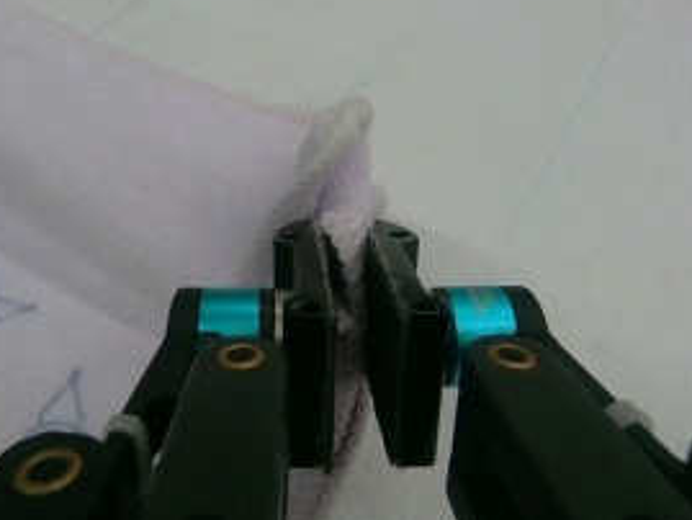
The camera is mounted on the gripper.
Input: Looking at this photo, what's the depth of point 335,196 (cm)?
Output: 12.7 centimeters.
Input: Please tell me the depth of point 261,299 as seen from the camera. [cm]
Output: 8.3 centimeters.
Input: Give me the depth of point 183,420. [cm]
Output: 5.9 centimeters.
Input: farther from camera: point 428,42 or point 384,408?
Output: Point 428,42.
